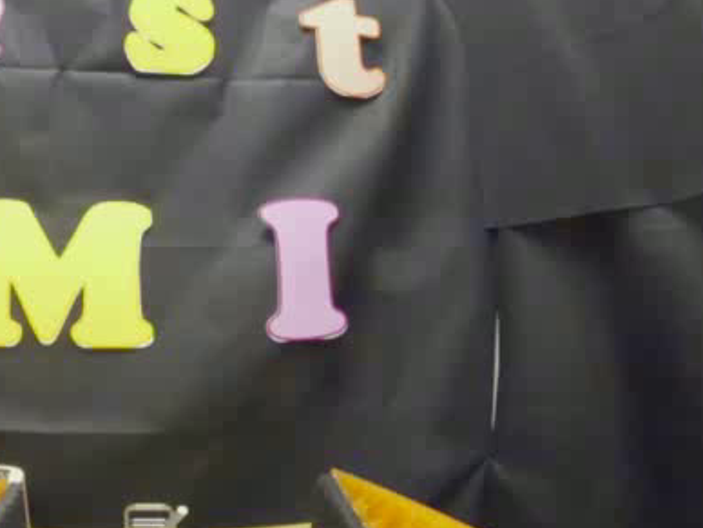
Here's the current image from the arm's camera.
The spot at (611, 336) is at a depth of 1015 millimeters.
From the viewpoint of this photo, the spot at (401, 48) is 1291 millimeters away.
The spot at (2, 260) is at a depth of 904 millimeters.
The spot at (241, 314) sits 1042 millimeters from the camera.
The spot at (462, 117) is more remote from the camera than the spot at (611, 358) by 300 millimeters.
